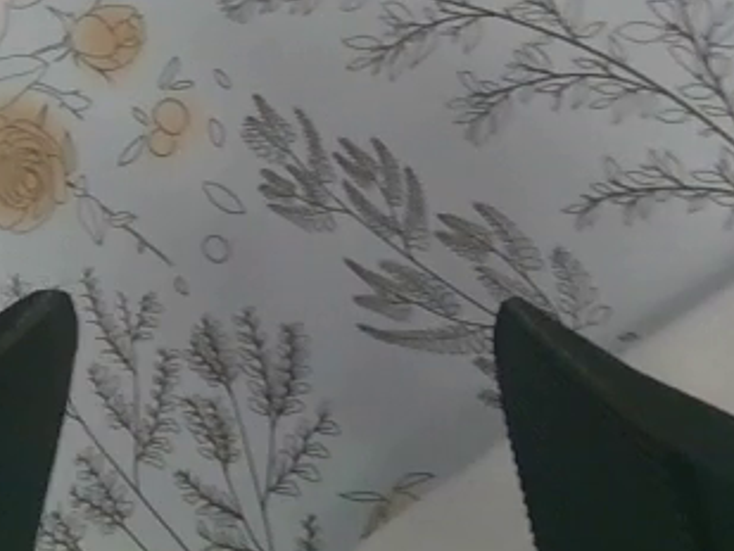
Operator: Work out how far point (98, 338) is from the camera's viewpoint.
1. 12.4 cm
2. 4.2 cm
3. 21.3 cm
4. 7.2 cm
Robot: 3
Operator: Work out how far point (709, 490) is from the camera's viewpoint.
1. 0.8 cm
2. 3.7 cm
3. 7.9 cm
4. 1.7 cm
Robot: 3
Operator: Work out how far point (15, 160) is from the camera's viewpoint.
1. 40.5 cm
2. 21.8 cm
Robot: 2
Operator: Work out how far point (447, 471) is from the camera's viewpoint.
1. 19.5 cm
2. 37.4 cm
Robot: 1
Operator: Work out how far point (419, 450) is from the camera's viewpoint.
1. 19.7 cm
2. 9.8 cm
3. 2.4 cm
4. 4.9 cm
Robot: 1
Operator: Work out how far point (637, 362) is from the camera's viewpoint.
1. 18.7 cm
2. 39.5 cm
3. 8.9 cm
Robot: 1
